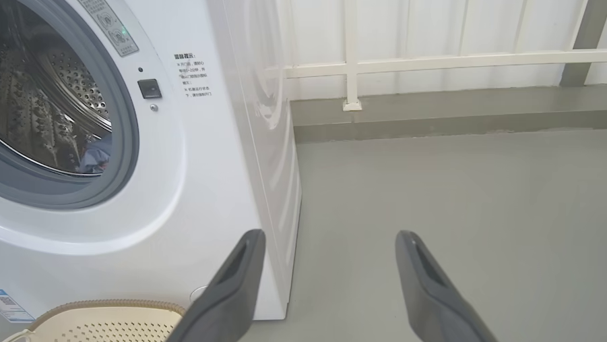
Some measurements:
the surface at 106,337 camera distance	0.59 meters
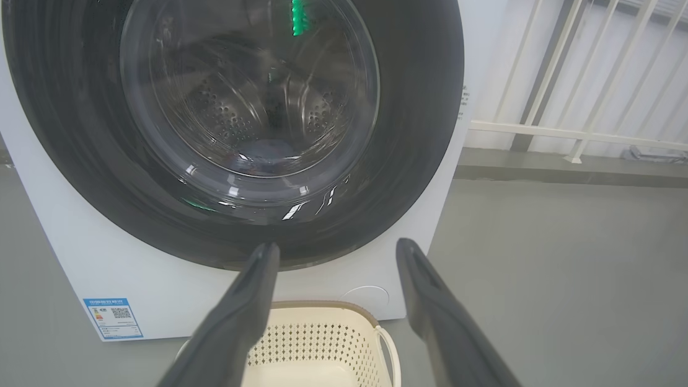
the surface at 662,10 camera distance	1.37 meters
